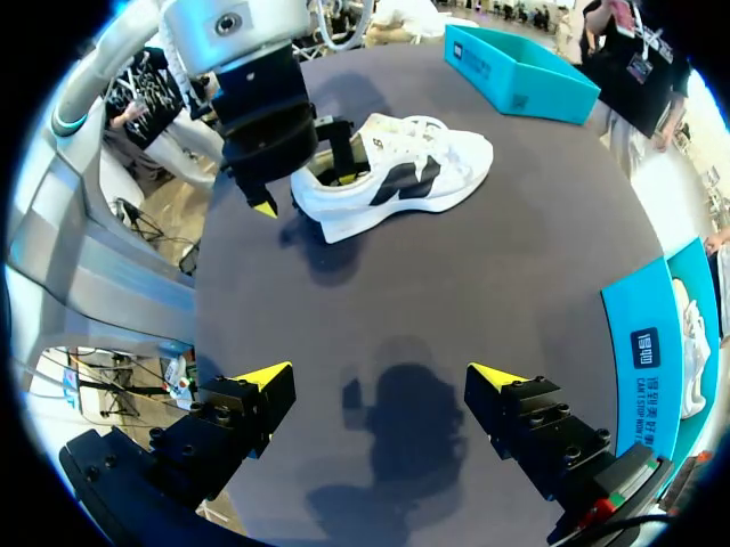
nearer the camera? the surface at <202, 195> or the surface at <370, 133> the surface at <370, 133>
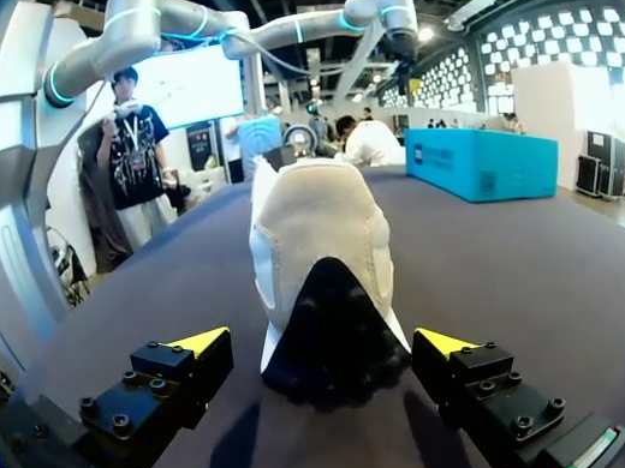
nearer the camera? the surface at <251, 93> or the surface at <334, 162> the surface at <334, 162>
